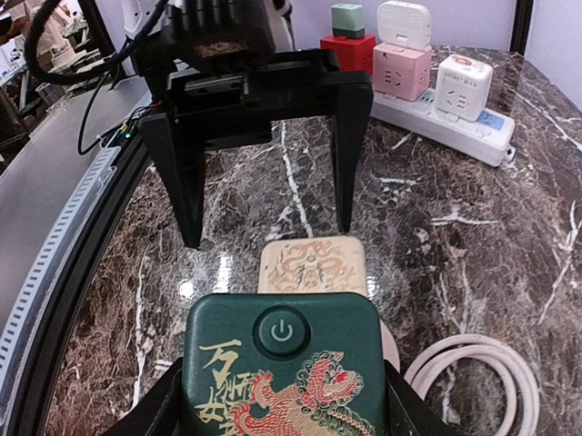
the white strip at pixel (437, 119) depth from viewpoint:
12.4 in
point (496, 313) depth (from camera):
7.8 in
lens-to-point (428, 222) distance:
10.5 in
farthest of point (118, 223) and point (343, 260):
point (118, 223)
depth reading for point (361, 361):
3.0 in
point (386, 19) camera range:
12.0 in
distance from camera to point (210, 163):
14.9 in
